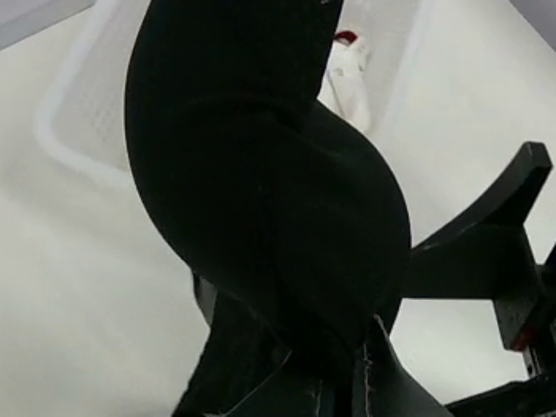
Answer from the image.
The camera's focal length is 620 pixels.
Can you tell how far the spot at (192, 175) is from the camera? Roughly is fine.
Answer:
13 cm
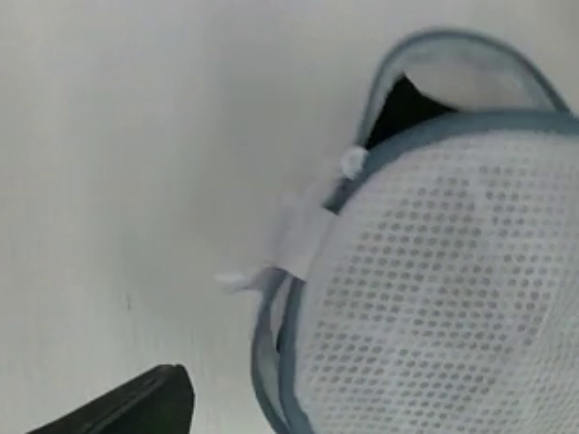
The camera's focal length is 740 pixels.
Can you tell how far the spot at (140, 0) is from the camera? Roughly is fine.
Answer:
37 cm
